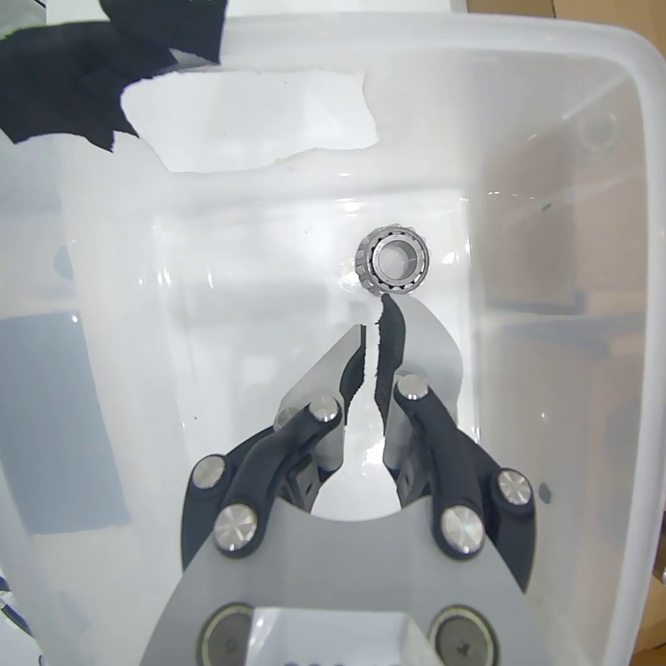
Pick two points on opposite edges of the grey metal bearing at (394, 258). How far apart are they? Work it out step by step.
Physical size ≈ 3.9 cm
Edges: (355, 261), (428, 257)
Apparent size = √((428 - 355)² + (261 - 257)²) = 73 px
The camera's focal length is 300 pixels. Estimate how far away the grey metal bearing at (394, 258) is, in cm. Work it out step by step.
Depth = focal length · physical size / apparent size = 300 · 3.9 / 73 = 16.0 cm
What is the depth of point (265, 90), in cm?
7.8
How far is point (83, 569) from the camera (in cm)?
17.3
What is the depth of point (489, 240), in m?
0.158
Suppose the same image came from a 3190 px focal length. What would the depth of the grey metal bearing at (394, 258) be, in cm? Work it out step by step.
Depth = focal length · physical size / apparent size = 3190 · 3.9 / 73 = 170.4 cm
